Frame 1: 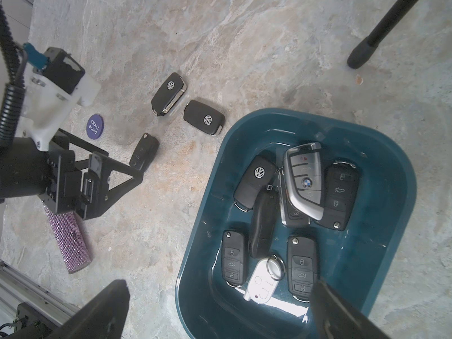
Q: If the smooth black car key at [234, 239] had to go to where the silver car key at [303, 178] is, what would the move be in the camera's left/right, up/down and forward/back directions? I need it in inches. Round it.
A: Right 3 inches, up 3 inches and back 2 inches
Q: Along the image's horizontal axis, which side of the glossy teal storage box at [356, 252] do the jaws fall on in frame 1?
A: Left
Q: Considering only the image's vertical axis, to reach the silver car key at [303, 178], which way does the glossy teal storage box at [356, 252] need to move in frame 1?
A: Up
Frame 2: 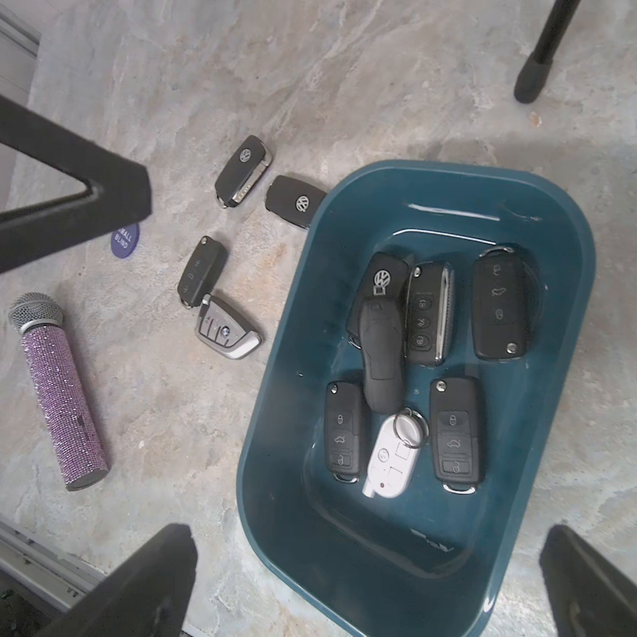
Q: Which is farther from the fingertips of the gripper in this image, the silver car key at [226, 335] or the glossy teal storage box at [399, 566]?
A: The silver car key
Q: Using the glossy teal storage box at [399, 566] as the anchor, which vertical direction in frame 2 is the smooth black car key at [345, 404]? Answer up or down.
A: Up
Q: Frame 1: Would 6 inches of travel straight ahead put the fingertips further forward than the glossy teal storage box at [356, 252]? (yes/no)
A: Yes
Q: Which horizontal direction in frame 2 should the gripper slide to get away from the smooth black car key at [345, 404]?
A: Right
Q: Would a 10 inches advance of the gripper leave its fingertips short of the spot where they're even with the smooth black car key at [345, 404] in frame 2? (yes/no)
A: No
